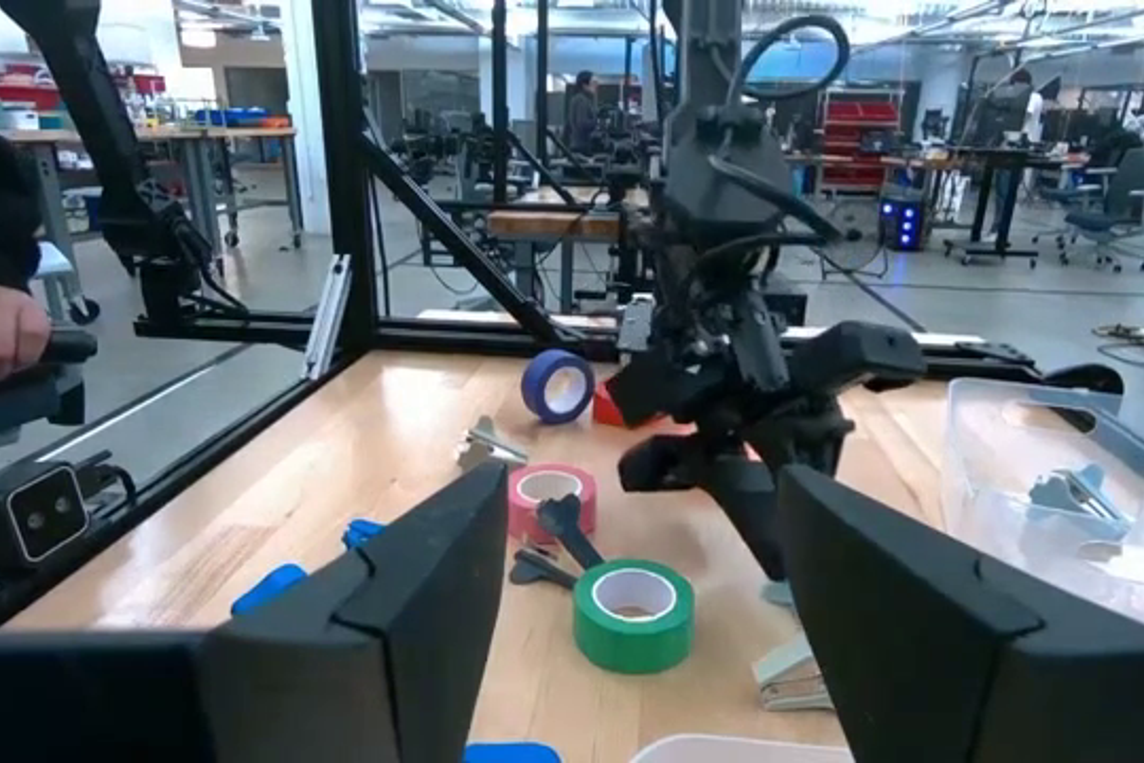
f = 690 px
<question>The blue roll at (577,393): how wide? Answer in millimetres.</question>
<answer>64 mm</answer>
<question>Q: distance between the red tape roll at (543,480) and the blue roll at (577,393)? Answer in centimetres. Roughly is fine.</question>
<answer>15 cm</answer>
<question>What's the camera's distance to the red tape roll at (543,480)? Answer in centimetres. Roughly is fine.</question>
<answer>46 cm</answer>
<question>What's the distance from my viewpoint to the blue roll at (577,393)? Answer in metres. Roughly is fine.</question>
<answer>0.60 m</answer>
